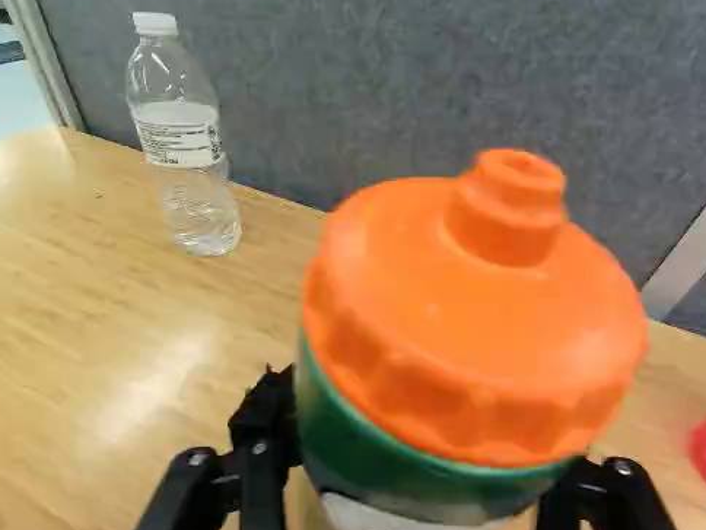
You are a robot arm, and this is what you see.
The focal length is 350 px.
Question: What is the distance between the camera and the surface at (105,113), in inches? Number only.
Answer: 23.6

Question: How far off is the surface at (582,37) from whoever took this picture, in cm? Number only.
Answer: 27.1

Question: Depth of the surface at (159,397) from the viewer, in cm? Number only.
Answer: 26.4

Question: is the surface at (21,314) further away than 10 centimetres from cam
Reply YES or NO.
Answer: YES

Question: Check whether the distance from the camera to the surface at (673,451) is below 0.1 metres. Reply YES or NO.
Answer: NO

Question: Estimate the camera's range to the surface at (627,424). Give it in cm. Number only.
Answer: 23.7

